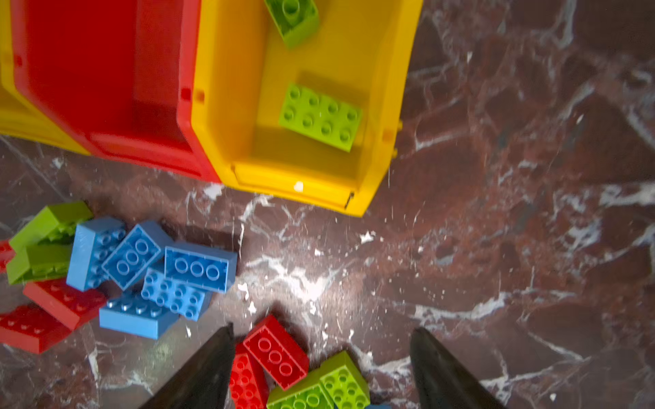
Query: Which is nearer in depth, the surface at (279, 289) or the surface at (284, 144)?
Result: the surface at (284, 144)
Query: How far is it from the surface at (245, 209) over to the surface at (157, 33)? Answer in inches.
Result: 6.6 in
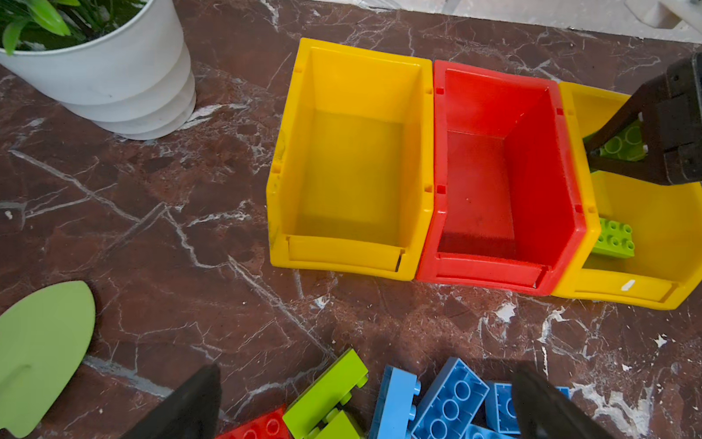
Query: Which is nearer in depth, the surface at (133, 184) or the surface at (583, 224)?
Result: the surface at (583, 224)
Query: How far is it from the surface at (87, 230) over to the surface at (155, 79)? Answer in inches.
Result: 5.5 in
